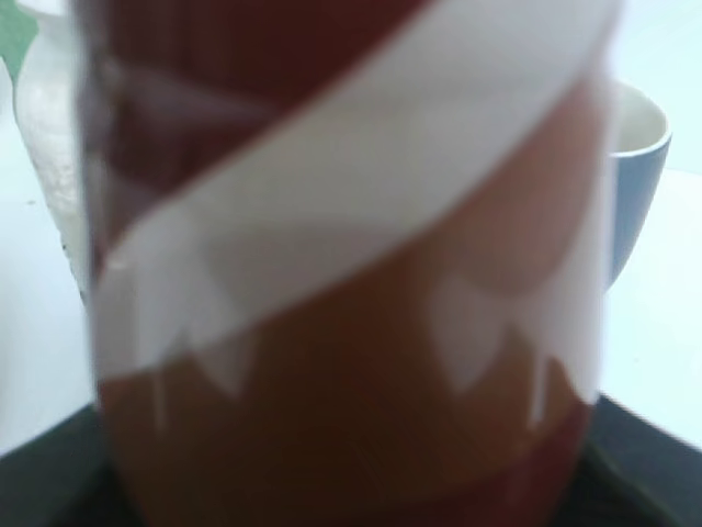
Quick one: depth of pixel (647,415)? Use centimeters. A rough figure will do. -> around 20 centimeters
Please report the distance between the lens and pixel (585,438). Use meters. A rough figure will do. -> around 0.07 meters
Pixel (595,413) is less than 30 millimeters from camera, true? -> no
